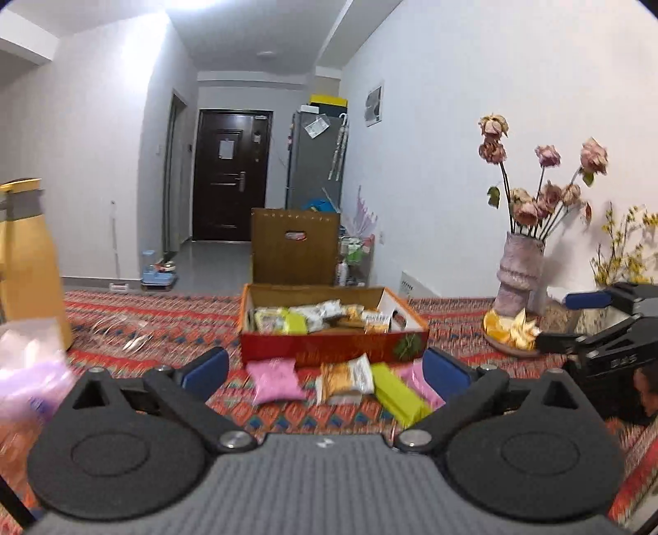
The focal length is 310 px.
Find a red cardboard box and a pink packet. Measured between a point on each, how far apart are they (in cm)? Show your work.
Red cardboard box: at (333, 347), depth ≈ 48.9 cm
Pink packet: at (275, 378), depth ≈ 43.0 cm
Offset across the image ≈ 9.3 cm
Depth offset = 48.9 - 43.0 = 5.9 cm
Straight-line distance = √(offset across the image² + depth offset²) = √(9.3² + 5.9²) = 11.0 cm
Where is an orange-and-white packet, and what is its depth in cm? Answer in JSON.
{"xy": [345, 378], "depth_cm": 42.5}
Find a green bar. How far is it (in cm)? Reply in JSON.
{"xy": [397, 395], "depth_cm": 40.6}
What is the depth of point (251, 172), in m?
4.52
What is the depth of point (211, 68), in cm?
353.3
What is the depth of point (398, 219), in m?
1.87
